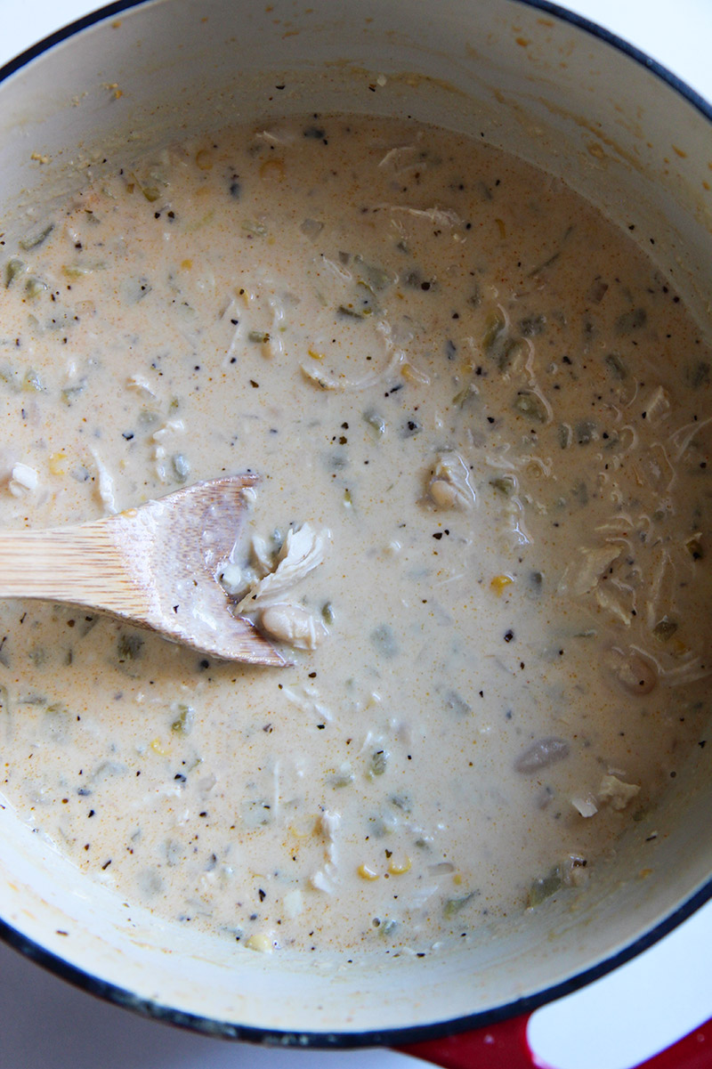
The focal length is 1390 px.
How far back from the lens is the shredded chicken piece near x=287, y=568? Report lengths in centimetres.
43.7 centimetres.
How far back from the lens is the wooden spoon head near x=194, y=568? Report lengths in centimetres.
43.6 centimetres.
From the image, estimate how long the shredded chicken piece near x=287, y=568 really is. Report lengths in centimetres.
3.5 centimetres.
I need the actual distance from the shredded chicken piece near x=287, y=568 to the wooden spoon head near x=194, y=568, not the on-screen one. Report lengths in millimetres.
29 millimetres.
